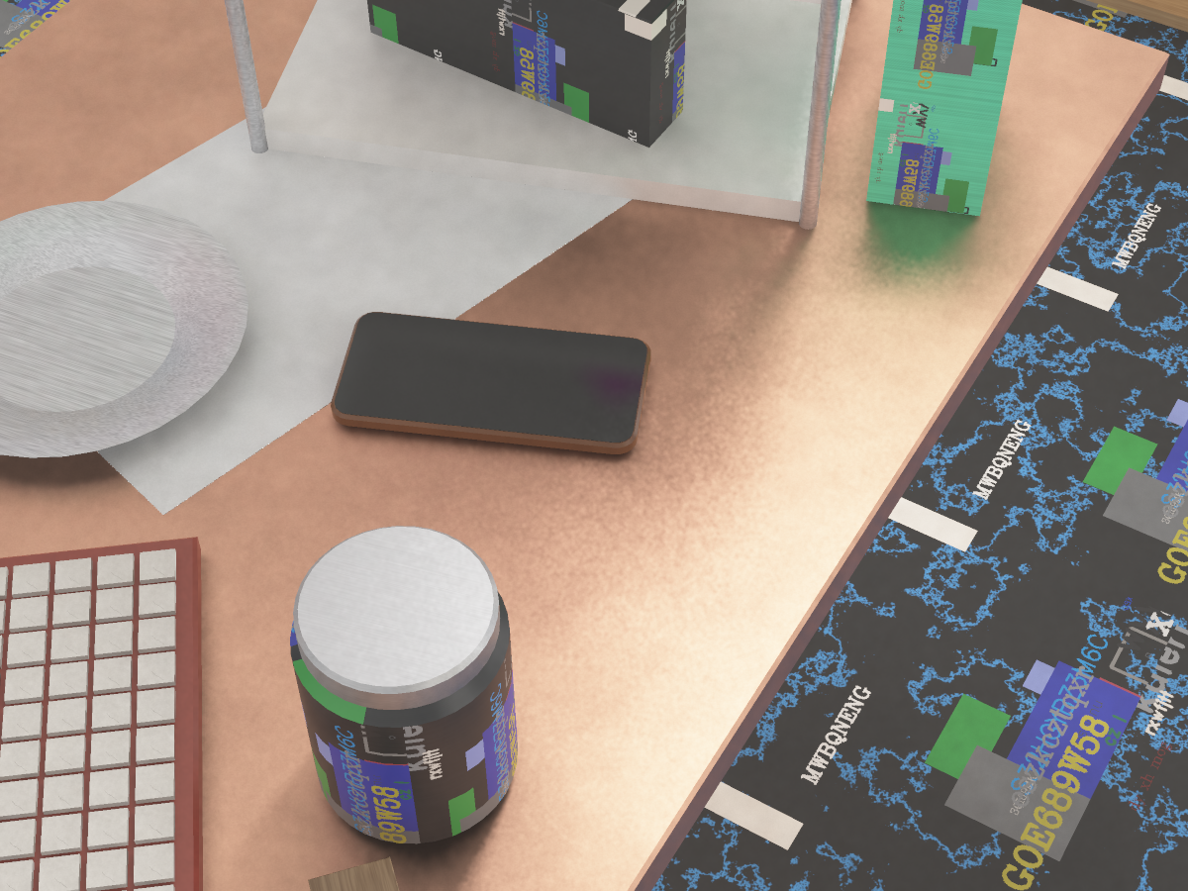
Query: The phone near 493,382 is further than the jar near 406,683 by how much (cm)? Roughly is fine.
Result: 24cm
Query: Please tell me the depth of pixel 157,815 as seen from the camera. Measure in cm. Roughly is fine.
Result: 82cm
Query: Depth estimate for pixel 836,584, please. Measure in cm. Roughly is fine.
Result: 93cm
Query: Let me know the depth of pixel 400,65. Measure in cm. Roughly is fine.
Result: 113cm
Query: What's the distance from my viewpoint to pixel 660,143 (cm)? Roughly is fine.
Result: 109cm
Query: In the actual world, the phone near 493,382 is how far from the jar near 406,683 (cm)? Roughly is fine.
Result: 27cm
Query: Pixel 729,779 or pixel 198,335: which one is farther away from the camera?
Result: pixel 729,779
